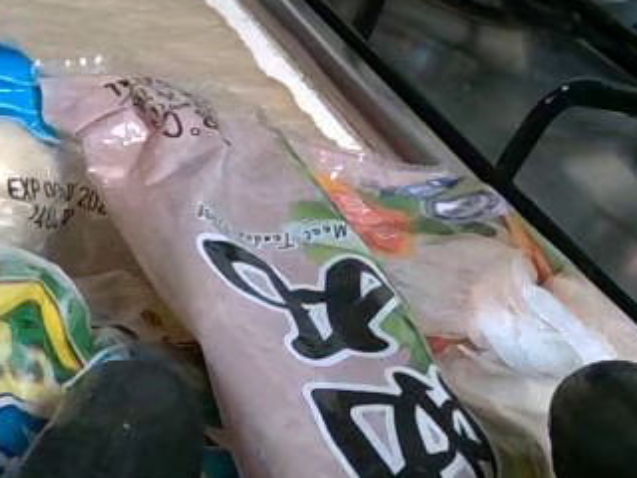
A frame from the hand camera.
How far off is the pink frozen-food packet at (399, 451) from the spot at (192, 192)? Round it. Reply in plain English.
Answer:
From the spot at (192, 192) to the pink frozen-food packet at (399, 451) it is 6 centimetres.
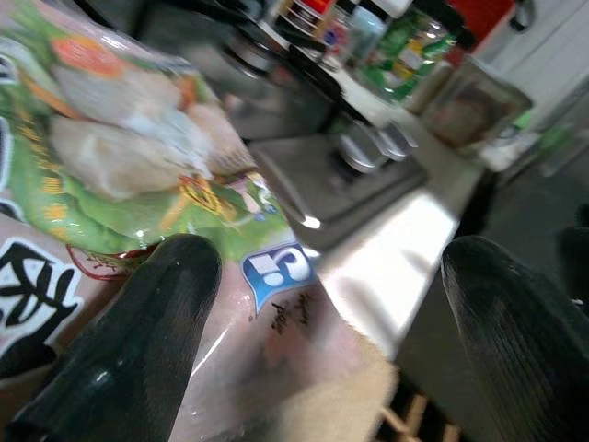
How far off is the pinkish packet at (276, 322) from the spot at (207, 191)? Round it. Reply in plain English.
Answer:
From the spot at (207, 191) to the pinkish packet at (276, 322) it is 5 centimetres.
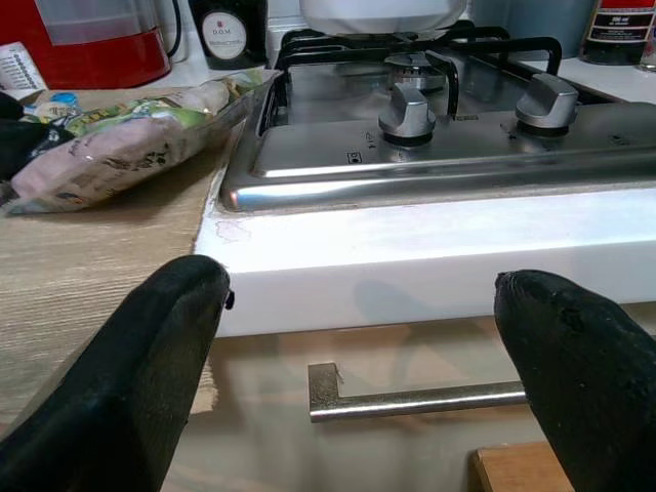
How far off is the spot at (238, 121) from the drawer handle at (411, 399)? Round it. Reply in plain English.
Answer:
From the drawer handle at (411, 399) to the spot at (238, 121) it is 19 centimetres.
